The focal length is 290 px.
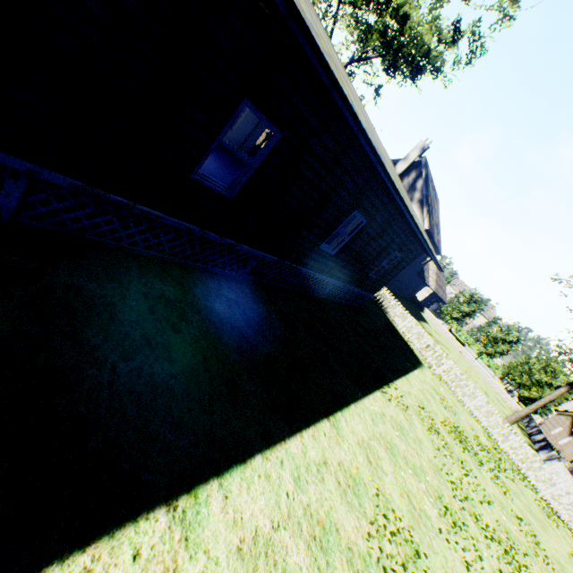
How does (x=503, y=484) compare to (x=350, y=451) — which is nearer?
(x=350, y=451)

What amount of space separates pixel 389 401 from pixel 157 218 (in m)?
8.96

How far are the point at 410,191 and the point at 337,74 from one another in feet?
87.2

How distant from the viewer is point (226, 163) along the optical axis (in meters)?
13.4

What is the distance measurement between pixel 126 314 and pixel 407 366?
14.0 metres

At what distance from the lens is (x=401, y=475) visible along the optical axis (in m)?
6.95

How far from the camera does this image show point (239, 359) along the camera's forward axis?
5742mm

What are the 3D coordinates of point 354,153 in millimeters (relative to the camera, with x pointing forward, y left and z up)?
(6785, -1601, 3149)

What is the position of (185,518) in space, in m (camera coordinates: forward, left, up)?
(3.17, 1.12, -2.57)

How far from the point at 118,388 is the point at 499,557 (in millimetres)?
10132

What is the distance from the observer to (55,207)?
4.41m

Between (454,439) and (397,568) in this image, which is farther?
(454,439)

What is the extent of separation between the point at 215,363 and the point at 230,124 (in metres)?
4.13

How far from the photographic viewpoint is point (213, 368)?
16.6 ft

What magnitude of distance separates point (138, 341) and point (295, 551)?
3617mm

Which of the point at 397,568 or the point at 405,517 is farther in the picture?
the point at 405,517

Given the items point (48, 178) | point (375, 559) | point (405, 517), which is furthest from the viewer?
point (405, 517)

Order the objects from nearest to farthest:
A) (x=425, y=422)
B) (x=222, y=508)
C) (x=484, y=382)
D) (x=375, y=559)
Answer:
(x=222, y=508), (x=375, y=559), (x=425, y=422), (x=484, y=382)

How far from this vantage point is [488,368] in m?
64.9

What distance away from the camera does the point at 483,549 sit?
721cm

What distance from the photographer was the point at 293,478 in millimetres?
4598

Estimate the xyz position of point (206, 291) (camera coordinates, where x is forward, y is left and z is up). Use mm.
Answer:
(6621, 1852, -114)

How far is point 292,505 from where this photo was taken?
4.24 metres
